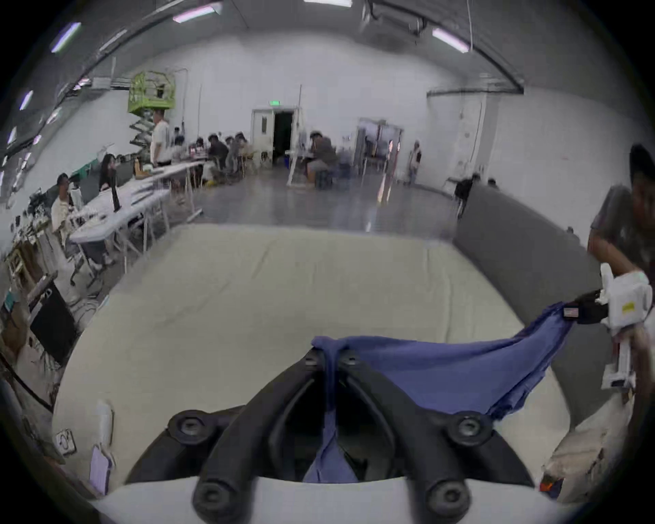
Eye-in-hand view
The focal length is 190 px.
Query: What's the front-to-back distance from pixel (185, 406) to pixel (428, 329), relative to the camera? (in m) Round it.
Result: 0.3
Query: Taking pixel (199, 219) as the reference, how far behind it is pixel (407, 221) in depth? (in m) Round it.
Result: 0.9
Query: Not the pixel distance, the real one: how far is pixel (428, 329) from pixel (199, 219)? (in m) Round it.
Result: 2.7
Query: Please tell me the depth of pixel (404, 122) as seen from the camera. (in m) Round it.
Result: 5.3
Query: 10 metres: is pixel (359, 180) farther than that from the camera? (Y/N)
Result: N
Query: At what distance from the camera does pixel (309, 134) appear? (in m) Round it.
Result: 5.3
